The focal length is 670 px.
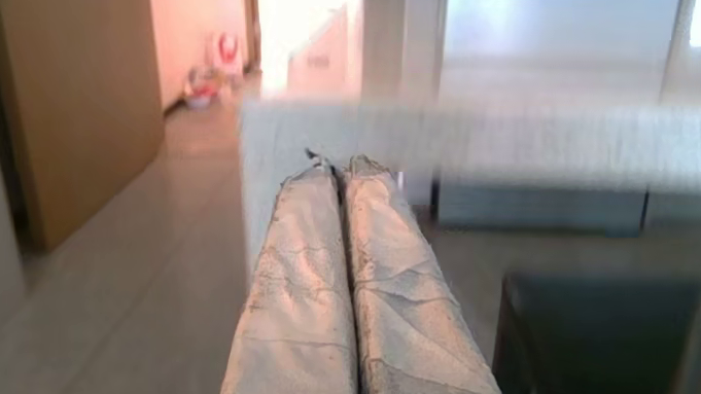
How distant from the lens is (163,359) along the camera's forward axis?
1556 millimetres

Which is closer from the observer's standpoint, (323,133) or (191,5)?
(323,133)

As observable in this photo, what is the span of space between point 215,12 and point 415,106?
4227 mm

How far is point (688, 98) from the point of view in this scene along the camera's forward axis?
0.320 metres

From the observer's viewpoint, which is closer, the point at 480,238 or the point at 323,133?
the point at 323,133

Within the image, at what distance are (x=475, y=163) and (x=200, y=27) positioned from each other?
4.022 m

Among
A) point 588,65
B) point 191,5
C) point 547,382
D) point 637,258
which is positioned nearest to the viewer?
point 588,65

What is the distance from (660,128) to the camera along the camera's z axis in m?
0.314

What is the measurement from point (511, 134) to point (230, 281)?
1667 mm

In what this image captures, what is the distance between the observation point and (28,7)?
1.893 m

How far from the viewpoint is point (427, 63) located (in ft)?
1.299

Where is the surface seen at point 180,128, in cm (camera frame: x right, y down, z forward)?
(-87.3, -35.4, 335.8)

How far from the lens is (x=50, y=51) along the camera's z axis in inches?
79.36

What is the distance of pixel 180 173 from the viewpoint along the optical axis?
275.4 centimetres

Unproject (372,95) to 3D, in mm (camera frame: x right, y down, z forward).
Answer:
(10, -49, 327)

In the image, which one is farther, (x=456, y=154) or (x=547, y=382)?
(x=547, y=382)

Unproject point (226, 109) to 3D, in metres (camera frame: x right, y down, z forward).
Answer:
(-0.678, -0.477, 3.604)

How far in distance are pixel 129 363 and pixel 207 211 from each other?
0.919 metres

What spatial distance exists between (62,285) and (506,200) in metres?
1.404

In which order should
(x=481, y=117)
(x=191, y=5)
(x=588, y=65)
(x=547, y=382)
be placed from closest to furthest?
(x=481, y=117)
(x=588, y=65)
(x=547, y=382)
(x=191, y=5)

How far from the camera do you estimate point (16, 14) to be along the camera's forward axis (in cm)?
183.4

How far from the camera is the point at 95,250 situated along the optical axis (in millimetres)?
2092

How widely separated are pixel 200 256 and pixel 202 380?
0.638 m
